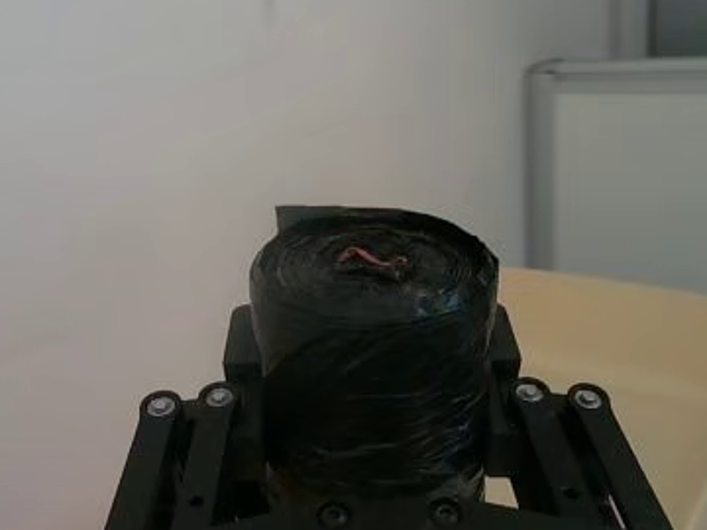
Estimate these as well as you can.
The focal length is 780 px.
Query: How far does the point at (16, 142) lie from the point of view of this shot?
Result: 378mm
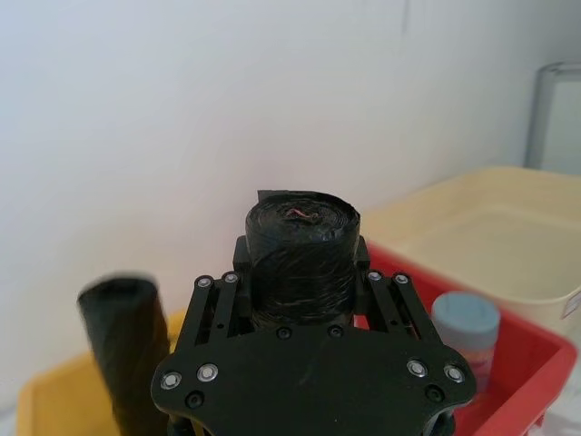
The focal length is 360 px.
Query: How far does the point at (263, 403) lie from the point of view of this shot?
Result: 89mm
